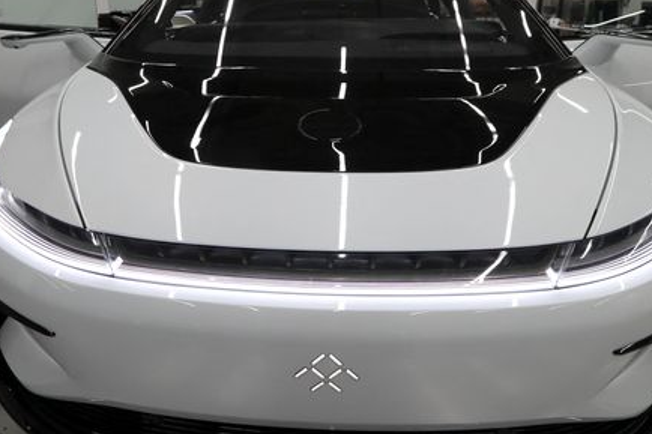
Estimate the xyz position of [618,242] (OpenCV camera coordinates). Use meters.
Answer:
(0.41, 0.03, 0.90)

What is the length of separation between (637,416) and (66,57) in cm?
163

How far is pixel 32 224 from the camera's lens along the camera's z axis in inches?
36.1

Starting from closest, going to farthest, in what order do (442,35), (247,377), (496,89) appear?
(247,377)
(496,89)
(442,35)

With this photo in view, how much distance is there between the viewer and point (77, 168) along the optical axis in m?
0.95

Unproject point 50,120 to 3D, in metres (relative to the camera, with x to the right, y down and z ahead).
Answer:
(-0.51, -0.18, 1.10)

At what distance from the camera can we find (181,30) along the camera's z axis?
154 cm

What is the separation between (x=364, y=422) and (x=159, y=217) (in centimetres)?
39

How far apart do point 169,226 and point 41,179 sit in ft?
0.88

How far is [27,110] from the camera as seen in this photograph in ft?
3.96

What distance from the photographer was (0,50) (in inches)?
68.2

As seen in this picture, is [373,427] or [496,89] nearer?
[373,427]

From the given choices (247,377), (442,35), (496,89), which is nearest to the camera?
(247,377)

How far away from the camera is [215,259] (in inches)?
32.9

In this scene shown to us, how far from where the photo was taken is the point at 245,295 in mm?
795

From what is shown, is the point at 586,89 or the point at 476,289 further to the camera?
the point at 586,89

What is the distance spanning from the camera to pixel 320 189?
2.92 ft

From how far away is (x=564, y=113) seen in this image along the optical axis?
43.9 inches

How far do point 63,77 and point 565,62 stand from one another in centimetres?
136

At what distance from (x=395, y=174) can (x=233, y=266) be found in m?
0.28

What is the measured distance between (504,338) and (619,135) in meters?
0.48

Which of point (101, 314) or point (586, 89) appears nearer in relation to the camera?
point (101, 314)

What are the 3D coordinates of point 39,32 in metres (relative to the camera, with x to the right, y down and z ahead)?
(-0.81, -0.52, 1.66)
